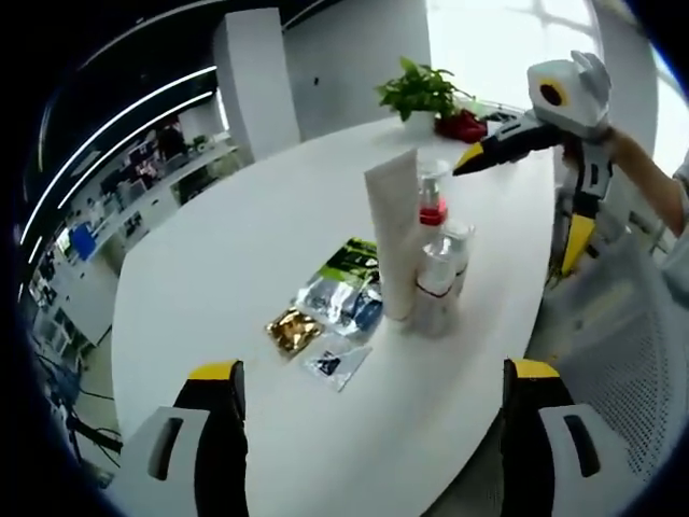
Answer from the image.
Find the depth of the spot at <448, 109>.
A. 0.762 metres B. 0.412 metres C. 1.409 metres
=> A.
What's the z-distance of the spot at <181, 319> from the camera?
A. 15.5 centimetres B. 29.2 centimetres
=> B.
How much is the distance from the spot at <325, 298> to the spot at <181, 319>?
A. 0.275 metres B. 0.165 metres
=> A.
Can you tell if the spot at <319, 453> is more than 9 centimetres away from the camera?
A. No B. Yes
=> B.
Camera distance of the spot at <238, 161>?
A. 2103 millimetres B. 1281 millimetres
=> A.
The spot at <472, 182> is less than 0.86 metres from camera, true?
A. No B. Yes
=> B.
